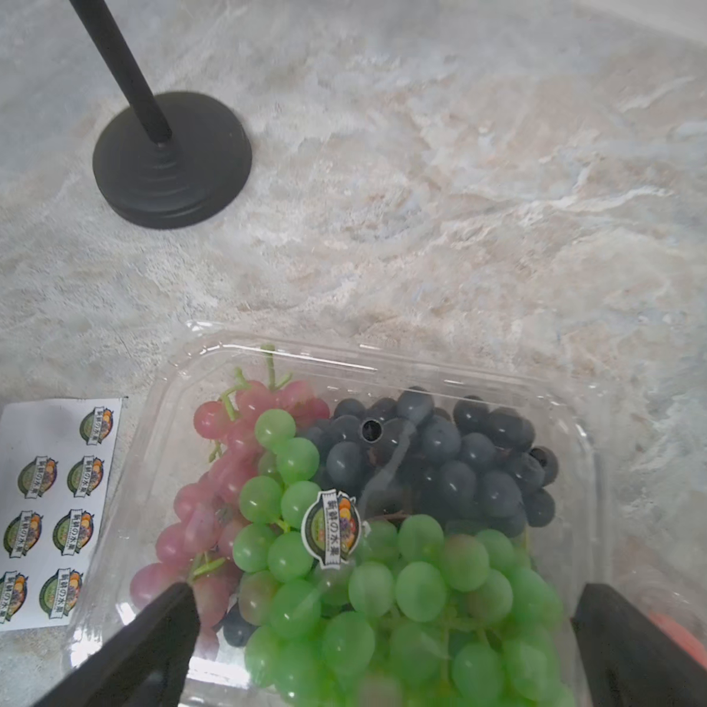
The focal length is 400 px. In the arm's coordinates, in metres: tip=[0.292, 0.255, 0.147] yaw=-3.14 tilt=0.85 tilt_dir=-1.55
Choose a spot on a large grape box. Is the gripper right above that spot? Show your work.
Large grape box: at (448, 452)
Going straight down, the gripper lands at: (389, 584)
Gap right in the picture ≈ 0.025 m
Gap up in the picture ≈ 0.049 m
Picture right, in the arm's axes = (cos(yaw), sin(yaw)) = (cos(-3.14), sin(-3.14)) = (-1.000, -0.002)
Picture up, in the arm's axes = (-sin(yaw), cos(yaw)) = (0.002, -1.000)
Move = gap right × picture right + gap up × picture up = 0.025 × (-1.000, -0.002) + 0.049 × (0.002, -1.000) = (-0.025, -0.049) m
Target = tip + move = (0.292, 0.255) + (-0.025, -0.049) = (0.267, 0.206) m
Length of the move = √((-0.025)² + (-0.049)²) = 0.055 m
Lined up (within 0.02 m)? 0.055 ≥ 0.02, so no
